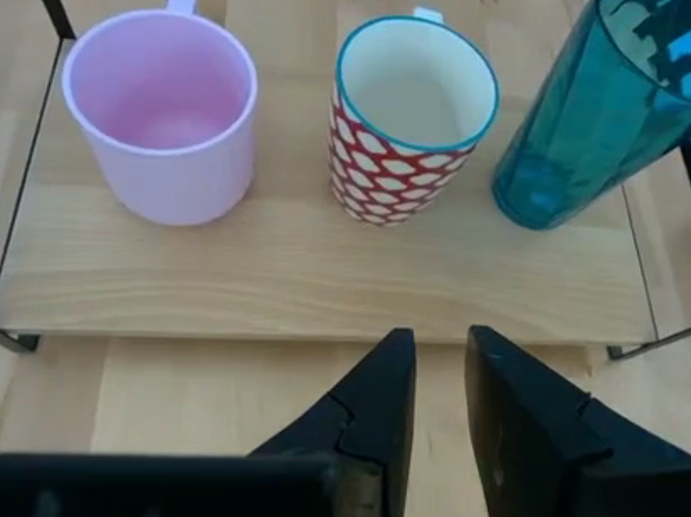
As far as I can tell, point (367,417) is 6.6 centimetres from the camera.
From the lens, the pink mug at (170,108) is about 33.1 centimetres away.
Taking point (395,360) as the reference, the tall teal cup at (604,99) is farther away by 17.1 centimetres.
From the lens, the shelf at (321,284) is about 33.1 centimetres away.
The distance from the shelf at (321,284) to the tall teal cup at (604,99) is 18.5 centimetres.
The distance of point (367,417) from point (395,360) is about 1.9 centimetres.
